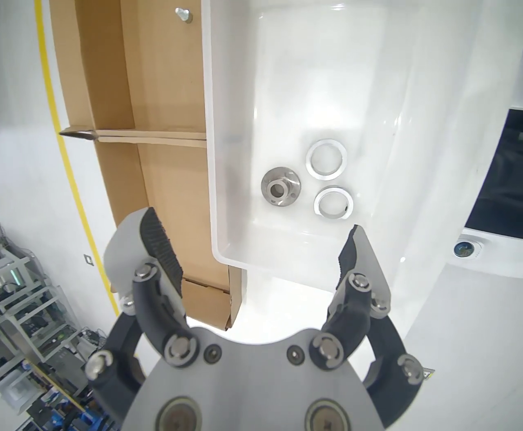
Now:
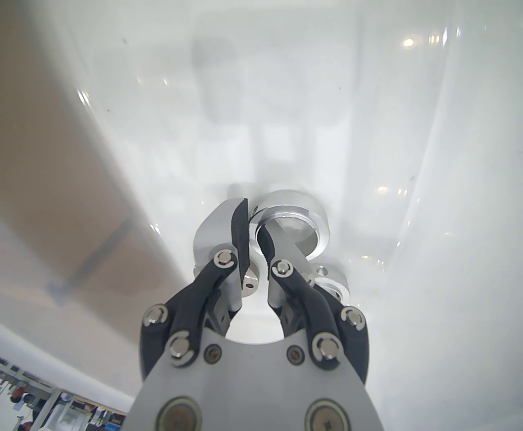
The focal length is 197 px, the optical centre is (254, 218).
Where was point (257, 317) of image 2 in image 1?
[284, 231]
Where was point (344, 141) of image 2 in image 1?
[364, 104]
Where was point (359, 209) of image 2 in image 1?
[366, 143]
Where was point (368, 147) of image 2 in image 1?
[374, 109]
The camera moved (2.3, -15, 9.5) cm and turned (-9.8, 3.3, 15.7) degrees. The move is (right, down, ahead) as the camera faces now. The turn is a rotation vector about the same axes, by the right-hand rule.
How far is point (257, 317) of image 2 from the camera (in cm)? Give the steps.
In image 1: (284, 231)
Lens distortion: small
Without the rotation = (284, 231) rotated by (9.8, -3.3, -15.7) degrees = (271, 191)
Parallax in y = 191 - 317 = -126 px
Pixels from centre = 191 - 218 = -27 px
Depth = (focal length * move down - pixels from centre * move ahead) / parallax = (197 * (-15) - (-27) * 9.5) / (-126) = (-2955 - (-256.5)) / (-126) = -2698.5 / (-126) = 21.4 cm
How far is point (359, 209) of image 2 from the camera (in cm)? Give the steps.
In image 1: (366, 143)
Lens distortion: small
Without the rotation = (366, 143) rotated by (9.8, -3.3, -15.7) degrees = (331, 75)
Parallax in y = 75 - 209 = -134 px
Pixels from centre = 75 - 218 = -143 px
Depth = (focal length * move down - pixels from centre * move ahead) / parallax = (197 * (-15) - (-143) * 9.5) / (-134) = (-2955 - (-1358.5)) / (-134) = -1596.5 / (-134) = 11.9 cm
